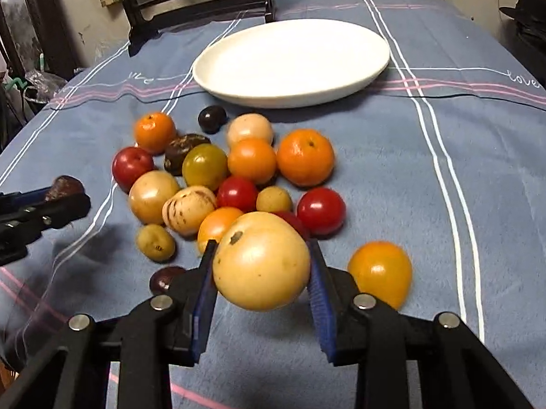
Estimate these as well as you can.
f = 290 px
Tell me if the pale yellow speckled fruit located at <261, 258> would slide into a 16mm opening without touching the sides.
no
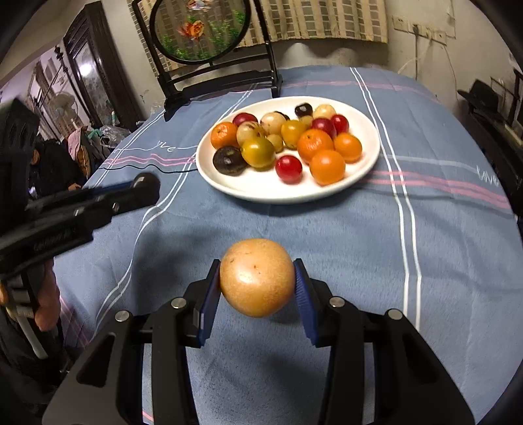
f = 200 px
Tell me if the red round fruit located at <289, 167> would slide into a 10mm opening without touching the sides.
no
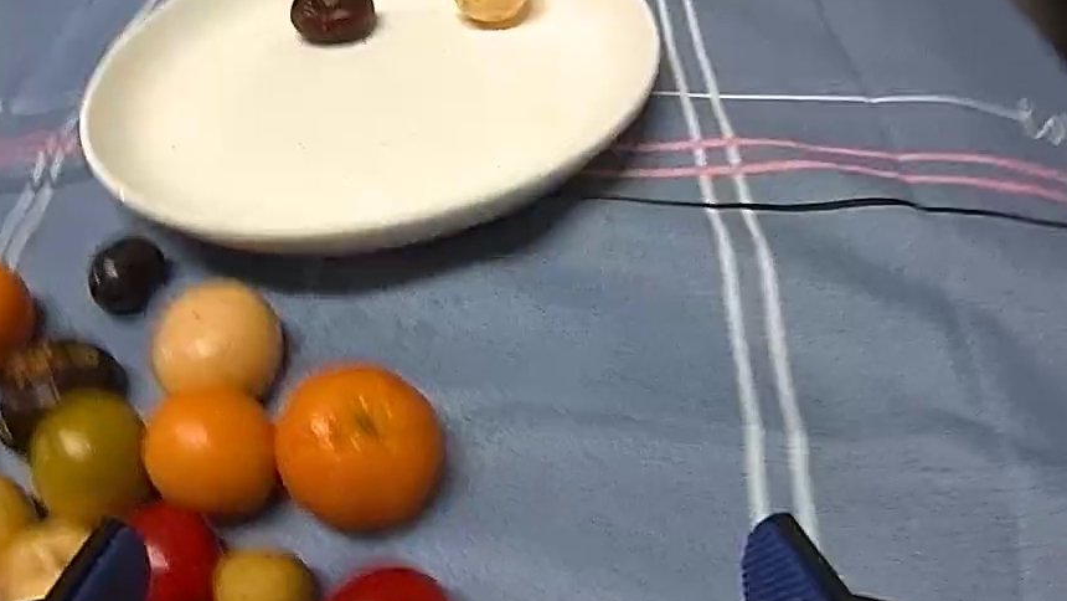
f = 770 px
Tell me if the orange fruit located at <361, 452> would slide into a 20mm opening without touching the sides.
no
